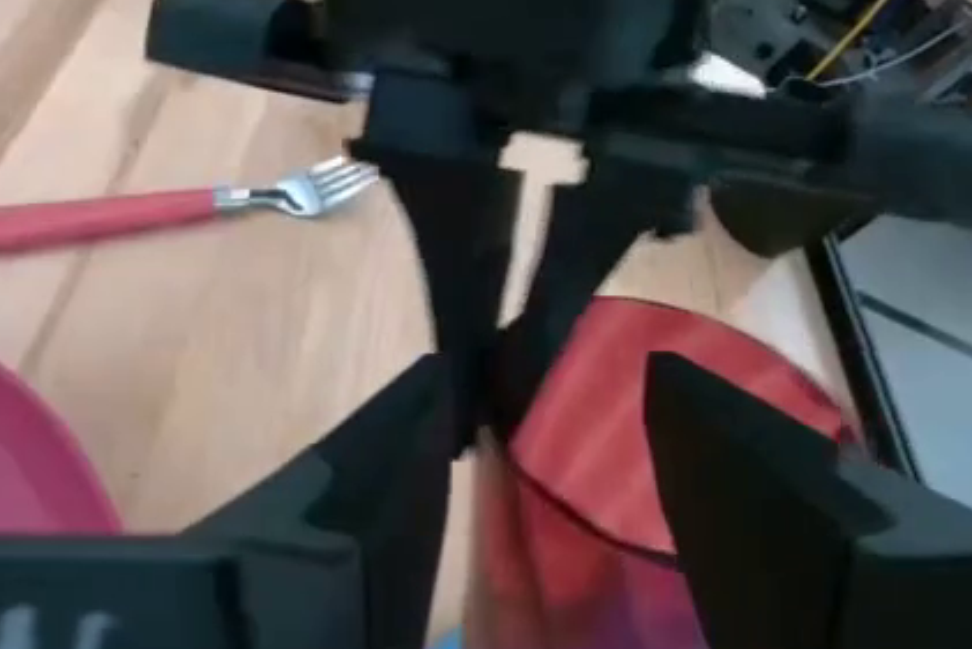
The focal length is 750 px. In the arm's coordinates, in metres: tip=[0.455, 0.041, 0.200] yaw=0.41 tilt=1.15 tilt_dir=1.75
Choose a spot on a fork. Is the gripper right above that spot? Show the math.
Fork: pixel (21, 227)
Spot straight below the gripper: below the image
Gap right in the image ≈ -0.115 m
Gap up in the image ≈ 0.140 m
Image right, in the arm's axes = (cos(yaw), sin(yaw)) = (cos(0.41), sin(0.41)) = (0.917, 0.399)
Image up, in the arm's axes = (-sin(yaw), cos(yaw)) = (-0.399, 0.917)
Move = gap right × image right + gap up × image up = -0.115 × (0.917, 0.399) + 0.140 × (-0.399, 0.917) = (-0.161, 0.082) m
Goal = tip + move = (0.455, 0.041) + (-0.161, 0.082) = (0.294, 0.123) m
Length of the move = √((-0.161)² + 0.082²) = 0.181 m
Lined up (within 0.02 m)? 0.181 ≥ 0.02, so no
